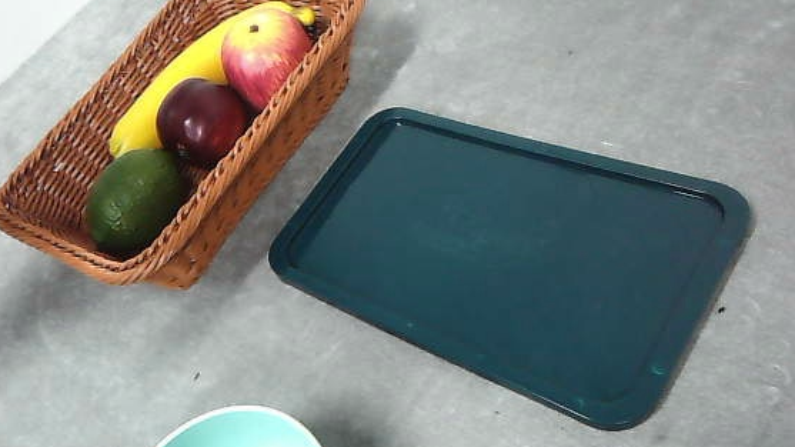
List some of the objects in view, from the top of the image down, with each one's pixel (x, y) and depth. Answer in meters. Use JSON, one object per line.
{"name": "red apple", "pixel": [259, 53], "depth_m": 0.474}
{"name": "red apple", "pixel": [200, 120], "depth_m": 0.468}
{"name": "yellow banana", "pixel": [136, 129], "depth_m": 0.502}
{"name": "green avocado", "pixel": [130, 203], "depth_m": 0.447}
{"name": "dark green tray", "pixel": [577, 283], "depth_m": 0.369}

